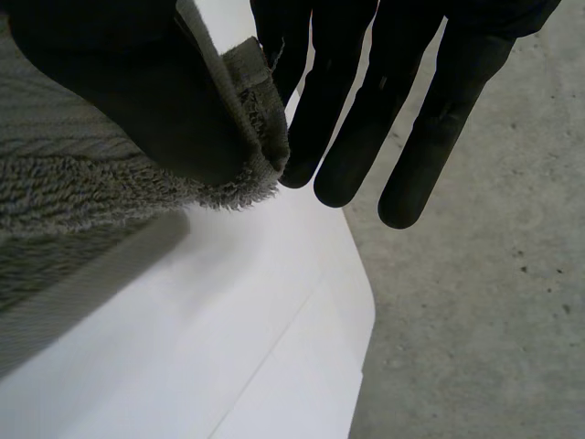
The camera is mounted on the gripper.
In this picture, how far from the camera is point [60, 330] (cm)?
13.1cm
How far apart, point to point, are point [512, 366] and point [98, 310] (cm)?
57.5cm
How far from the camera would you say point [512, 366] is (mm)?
517mm
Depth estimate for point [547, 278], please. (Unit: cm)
47.6cm
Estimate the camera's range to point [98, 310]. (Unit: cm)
14.7cm
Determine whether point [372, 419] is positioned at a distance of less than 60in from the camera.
Yep
